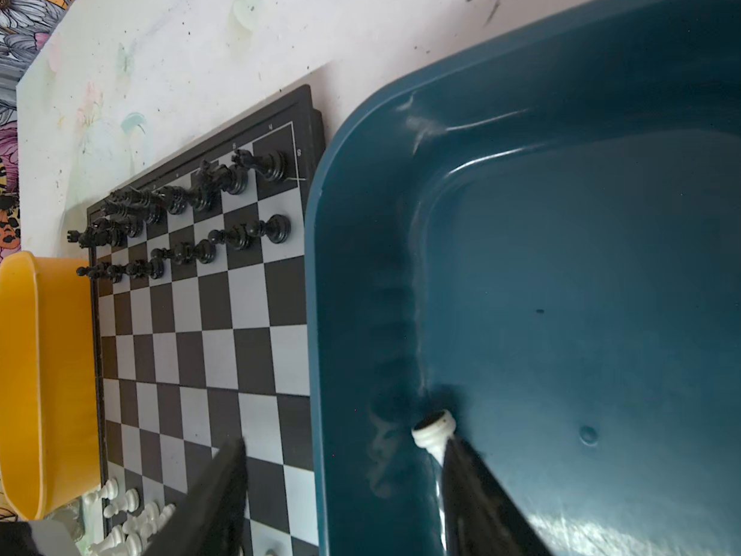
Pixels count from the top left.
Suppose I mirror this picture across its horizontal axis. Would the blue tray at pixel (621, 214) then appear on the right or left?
right

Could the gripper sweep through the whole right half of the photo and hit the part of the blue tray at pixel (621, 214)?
yes

